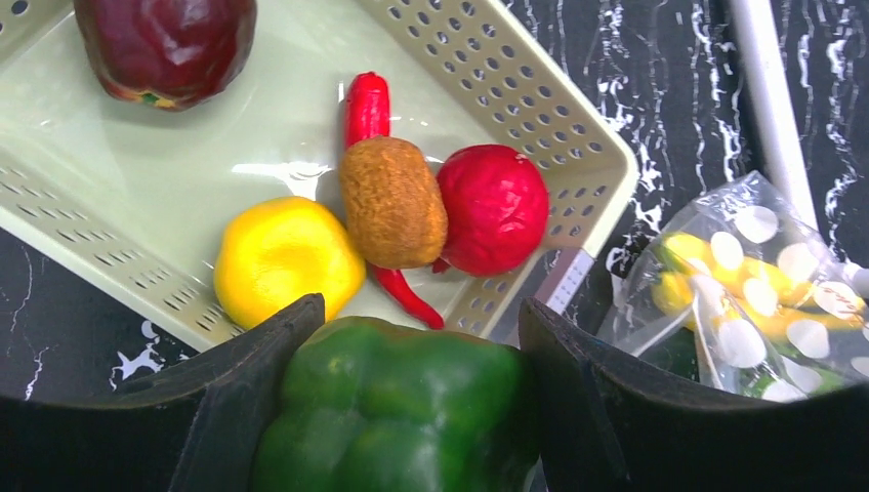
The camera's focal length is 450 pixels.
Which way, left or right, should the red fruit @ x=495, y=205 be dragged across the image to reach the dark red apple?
left
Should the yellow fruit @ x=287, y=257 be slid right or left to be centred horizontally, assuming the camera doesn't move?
right
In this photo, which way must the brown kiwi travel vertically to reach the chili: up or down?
up
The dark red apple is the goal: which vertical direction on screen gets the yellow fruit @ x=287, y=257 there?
up
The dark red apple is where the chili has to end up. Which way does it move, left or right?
left
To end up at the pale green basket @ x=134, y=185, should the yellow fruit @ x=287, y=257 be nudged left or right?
left
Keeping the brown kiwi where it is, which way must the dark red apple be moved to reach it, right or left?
right
